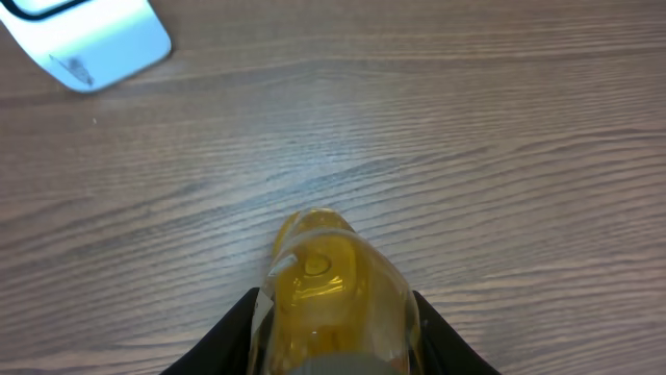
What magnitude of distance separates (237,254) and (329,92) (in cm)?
16.6

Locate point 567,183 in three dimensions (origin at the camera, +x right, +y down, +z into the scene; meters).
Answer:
(0.231, -0.004, 0.332)

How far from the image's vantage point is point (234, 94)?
30.2cm

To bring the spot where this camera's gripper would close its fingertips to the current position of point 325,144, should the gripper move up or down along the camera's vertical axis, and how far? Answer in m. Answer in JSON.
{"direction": "up", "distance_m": 0.073}

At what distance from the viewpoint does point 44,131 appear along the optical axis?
278 mm

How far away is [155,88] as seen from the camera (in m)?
0.29

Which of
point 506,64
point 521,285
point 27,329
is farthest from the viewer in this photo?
point 506,64

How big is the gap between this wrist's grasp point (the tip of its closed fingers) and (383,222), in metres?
0.21

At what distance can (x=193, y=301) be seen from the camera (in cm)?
27.7

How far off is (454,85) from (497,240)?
0.15 m

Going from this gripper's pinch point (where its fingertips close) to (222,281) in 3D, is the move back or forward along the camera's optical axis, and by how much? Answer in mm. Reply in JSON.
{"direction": "forward", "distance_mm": 187}

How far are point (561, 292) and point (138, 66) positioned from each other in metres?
0.43

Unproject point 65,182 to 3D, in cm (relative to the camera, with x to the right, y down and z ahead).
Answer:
(-22.2, -0.4, 27.6)

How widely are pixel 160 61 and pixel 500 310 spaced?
379 millimetres

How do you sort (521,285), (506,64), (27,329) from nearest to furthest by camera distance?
(27,329) → (521,285) → (506,64)

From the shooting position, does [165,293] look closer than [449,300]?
Yes

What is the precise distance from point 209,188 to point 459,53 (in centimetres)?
27.1

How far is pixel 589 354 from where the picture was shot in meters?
0.31

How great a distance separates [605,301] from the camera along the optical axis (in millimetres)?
322

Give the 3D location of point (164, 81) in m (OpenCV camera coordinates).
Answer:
(-0.149, -0.093, 0.295)

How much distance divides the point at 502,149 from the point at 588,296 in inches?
6.40

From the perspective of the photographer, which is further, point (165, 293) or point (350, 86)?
point (350, 86)

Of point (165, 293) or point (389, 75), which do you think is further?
point (389, 75)

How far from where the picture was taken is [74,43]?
0.24 metres

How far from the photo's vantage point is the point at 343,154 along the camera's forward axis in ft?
1.01

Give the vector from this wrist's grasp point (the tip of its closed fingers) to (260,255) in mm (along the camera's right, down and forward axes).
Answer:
(-62, 24, 193)

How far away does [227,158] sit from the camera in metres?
0.29
